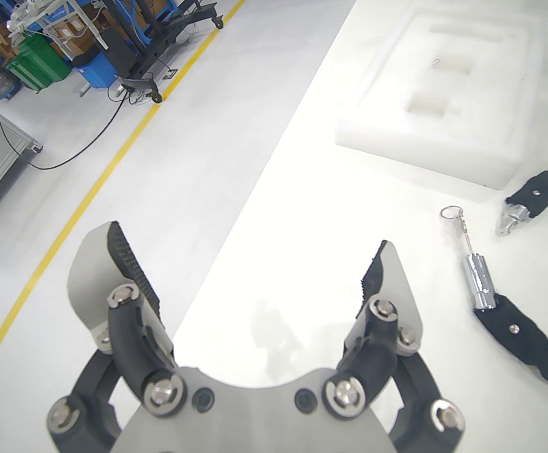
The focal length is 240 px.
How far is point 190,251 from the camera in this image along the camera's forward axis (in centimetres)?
105.7

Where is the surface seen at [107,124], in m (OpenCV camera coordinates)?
(-1.358, -0.835, 1.829)

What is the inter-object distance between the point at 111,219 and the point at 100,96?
167.2cm

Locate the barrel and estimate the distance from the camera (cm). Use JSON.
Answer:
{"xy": [480, 283], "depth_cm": 21.7}

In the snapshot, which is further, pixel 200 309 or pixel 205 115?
pixel 205 115

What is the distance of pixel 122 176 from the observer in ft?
4.753

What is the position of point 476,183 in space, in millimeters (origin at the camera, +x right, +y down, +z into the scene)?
(229, -49, 274)

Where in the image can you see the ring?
[449,212]

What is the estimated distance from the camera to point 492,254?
0.781ft

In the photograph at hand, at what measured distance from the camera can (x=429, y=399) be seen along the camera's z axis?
7.0cm

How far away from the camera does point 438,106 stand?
11.75 inches

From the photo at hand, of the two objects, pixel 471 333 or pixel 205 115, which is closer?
pixel 471 333

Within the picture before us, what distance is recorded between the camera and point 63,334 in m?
1.016

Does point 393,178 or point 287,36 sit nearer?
point 393,178

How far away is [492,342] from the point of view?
0.669 ft

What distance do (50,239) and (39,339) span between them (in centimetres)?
63.1

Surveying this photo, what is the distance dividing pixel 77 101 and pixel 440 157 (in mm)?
3262

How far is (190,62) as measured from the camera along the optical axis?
1.905 metres

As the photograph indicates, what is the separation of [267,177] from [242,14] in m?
2.537

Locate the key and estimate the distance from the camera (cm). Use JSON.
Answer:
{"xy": [466, 233], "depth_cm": 24.6}
